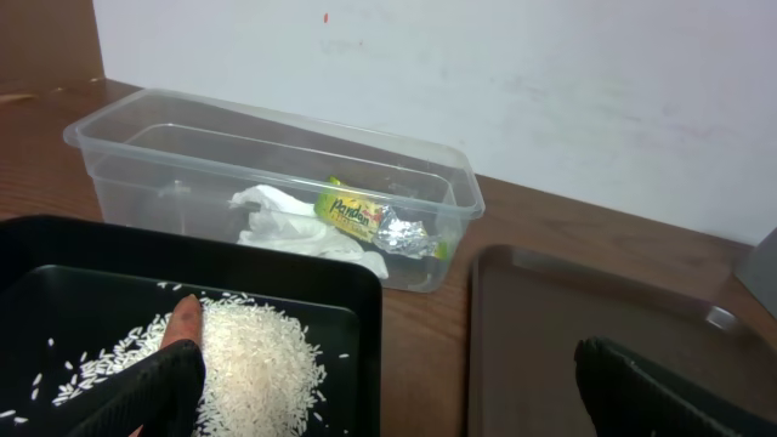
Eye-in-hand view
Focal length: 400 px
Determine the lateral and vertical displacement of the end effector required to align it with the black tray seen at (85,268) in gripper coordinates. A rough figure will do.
9 inches to the left; 4 inches down
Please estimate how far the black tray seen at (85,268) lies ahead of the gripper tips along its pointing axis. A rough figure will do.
7 inches
